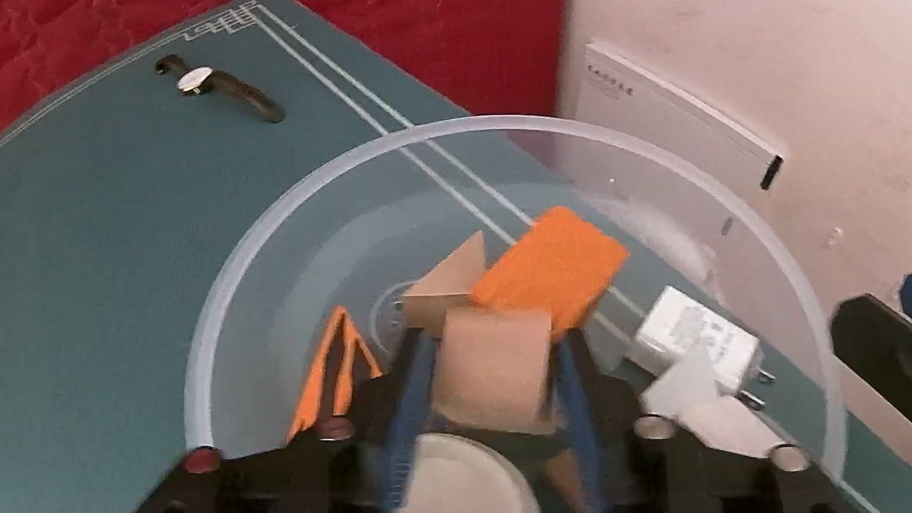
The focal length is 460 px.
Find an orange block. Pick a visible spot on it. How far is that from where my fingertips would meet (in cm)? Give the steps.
Where the fingertips would meet: pixel (498, 340), depth ≈ 13.1 cm
Orange block: pixel (564, 263), depth ≈ 13.4 cm
Forward = object depth - fingertip depth = 13.4 - 13.1 = 0.3 cm
Right of the fingertips ≈ 1.9 cm
Down from the fingertips ≈ -2.2 cm
Straight-line distance = √(forward² + right² + down²) = √(0.3² + 1.9² + (-2.2)²) = 2.9 cm
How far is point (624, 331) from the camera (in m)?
0.177
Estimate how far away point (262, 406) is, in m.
0.135
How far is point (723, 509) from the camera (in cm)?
6.3
